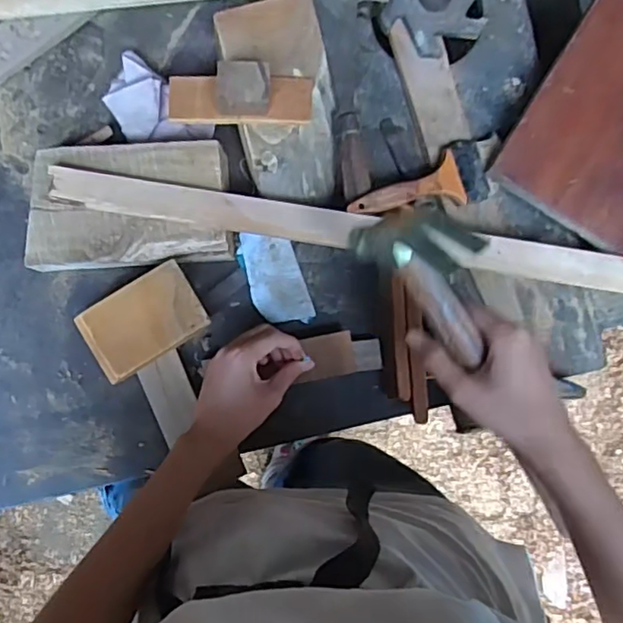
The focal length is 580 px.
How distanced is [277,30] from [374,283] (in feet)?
0.855

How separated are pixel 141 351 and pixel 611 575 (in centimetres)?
40.5

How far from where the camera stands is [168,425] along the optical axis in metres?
0.563

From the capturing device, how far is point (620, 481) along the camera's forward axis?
127.3 centimetres

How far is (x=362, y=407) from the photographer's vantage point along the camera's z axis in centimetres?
61.9

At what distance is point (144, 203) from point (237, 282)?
0.121m

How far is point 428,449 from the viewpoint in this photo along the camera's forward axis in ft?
4.346

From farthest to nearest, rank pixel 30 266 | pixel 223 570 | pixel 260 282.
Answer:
pixel 260 282 → pixel 30 266 → pixel 223 570

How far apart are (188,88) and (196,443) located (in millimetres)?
331

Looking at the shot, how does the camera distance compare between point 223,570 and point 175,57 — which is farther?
point 175,57

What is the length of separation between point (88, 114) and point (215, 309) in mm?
239

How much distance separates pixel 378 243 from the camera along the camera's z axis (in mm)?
428

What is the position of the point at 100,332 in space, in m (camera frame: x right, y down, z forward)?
(-0.202, 0.020, 0.529)

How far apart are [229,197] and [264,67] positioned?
116 millimetres

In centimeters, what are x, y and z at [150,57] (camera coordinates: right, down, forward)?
(-17.0, -25.9, 61.8)

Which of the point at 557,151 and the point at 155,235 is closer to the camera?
the point at 155,235

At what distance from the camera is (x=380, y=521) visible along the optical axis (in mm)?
453

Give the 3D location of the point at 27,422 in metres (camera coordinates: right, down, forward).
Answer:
(-0.293, 0.113, 0.552)

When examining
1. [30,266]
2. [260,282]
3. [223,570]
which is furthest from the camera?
[260,282]

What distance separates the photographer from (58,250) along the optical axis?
53.6 cm

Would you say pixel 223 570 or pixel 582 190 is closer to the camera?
pixel 223 570

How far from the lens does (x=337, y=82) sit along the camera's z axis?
0.608 metres

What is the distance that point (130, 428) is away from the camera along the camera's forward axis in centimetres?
56.8
